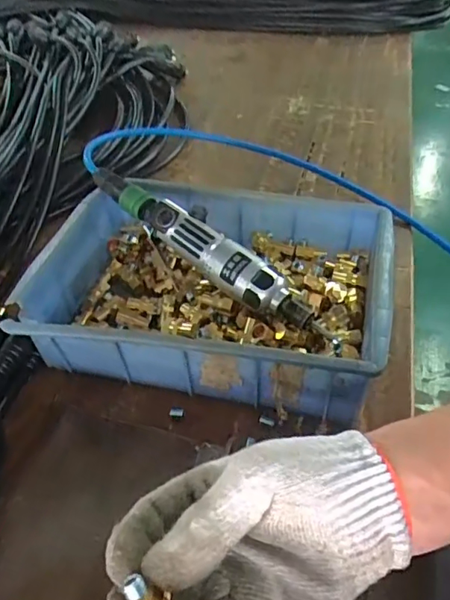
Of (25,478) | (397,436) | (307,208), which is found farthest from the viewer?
(307,208)

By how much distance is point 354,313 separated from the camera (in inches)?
17.03

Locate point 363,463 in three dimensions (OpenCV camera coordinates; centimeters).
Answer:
(7.1, 8.4, 26.8)

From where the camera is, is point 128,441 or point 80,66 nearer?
point 128,441

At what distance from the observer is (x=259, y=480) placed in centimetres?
24.7

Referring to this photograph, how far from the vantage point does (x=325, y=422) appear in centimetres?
41.8

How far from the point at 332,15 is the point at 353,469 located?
3.644 ft

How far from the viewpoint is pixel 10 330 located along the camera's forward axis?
40.0cm

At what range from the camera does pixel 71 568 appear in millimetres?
336

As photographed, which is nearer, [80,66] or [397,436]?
[397,436]

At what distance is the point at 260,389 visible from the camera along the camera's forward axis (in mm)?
414

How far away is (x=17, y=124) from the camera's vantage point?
0.69m

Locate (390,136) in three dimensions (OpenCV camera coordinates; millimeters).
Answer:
(232, -228, 720)

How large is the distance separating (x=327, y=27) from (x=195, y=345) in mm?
969

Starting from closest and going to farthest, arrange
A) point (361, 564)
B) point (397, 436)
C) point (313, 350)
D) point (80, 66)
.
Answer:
point (361, 564) → point (397, 436) → point (313, 350) → point (80, 66)

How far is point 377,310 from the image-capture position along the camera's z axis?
0.39m

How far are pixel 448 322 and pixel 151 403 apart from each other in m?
1.23

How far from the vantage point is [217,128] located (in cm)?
84.6

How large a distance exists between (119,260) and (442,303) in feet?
3.88

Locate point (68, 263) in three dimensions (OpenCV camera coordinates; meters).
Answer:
(-0.147, -0.035, 0.487)

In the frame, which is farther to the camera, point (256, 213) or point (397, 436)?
point (256, 213)

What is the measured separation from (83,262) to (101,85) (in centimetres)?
38.5

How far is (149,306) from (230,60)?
66.6 centimetres
